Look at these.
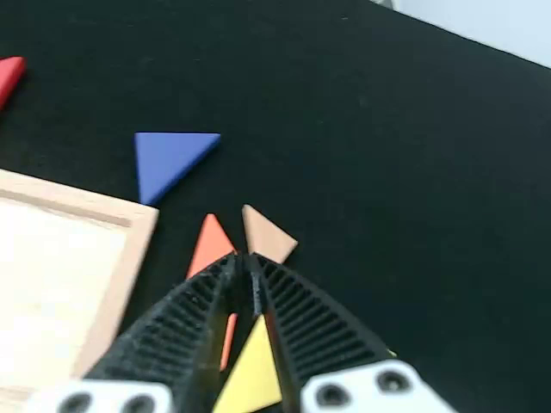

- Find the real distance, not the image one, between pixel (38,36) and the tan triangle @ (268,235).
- About 0.179 m.
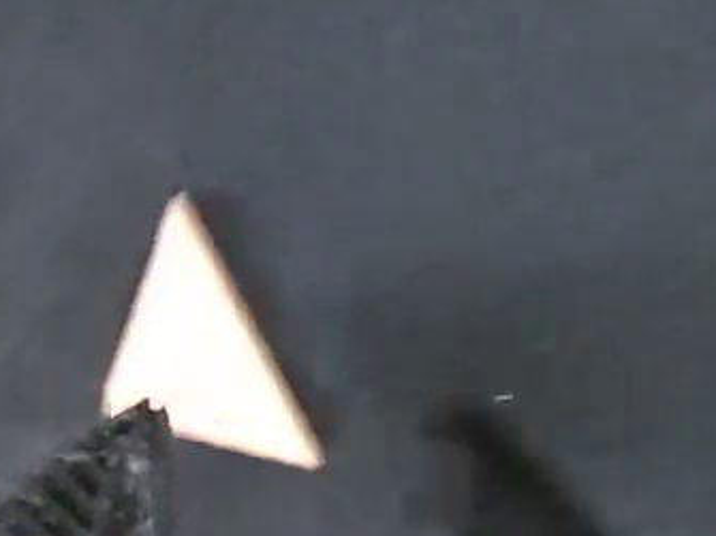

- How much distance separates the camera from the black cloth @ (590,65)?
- 0.138 m or so.
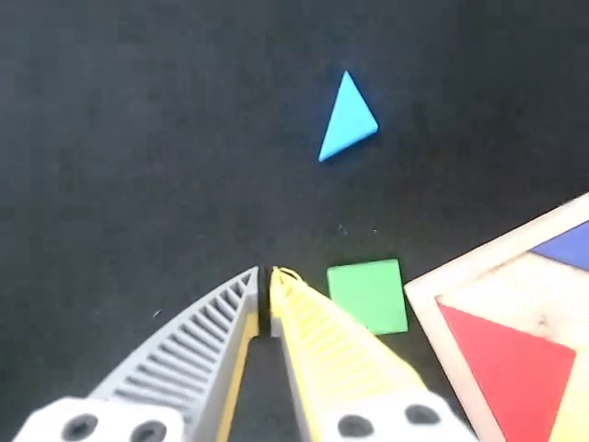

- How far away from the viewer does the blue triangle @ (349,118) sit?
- Around 0.218 m.
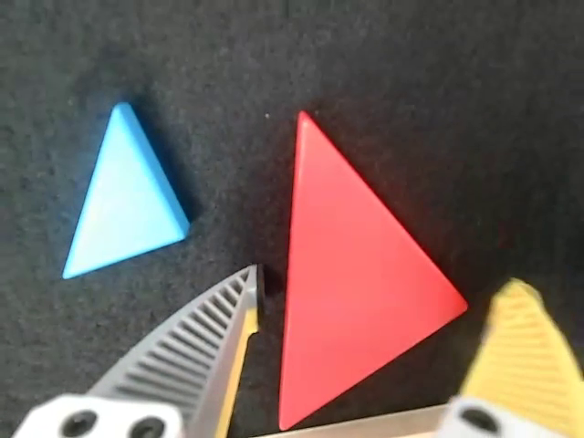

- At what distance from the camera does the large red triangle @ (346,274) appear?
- Around 0.107 m.
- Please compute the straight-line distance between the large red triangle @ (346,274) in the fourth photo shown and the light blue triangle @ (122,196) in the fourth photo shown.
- About 0.058 m, straight-line.
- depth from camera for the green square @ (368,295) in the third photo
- About 0.208 m.
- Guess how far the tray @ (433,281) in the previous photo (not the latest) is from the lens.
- Its depth is about 0.209 m.
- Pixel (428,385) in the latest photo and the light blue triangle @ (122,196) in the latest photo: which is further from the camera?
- Pixel (428,385) in the latest photo is farther.
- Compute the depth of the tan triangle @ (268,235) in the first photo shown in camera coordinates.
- Estimated at 0.208 m.
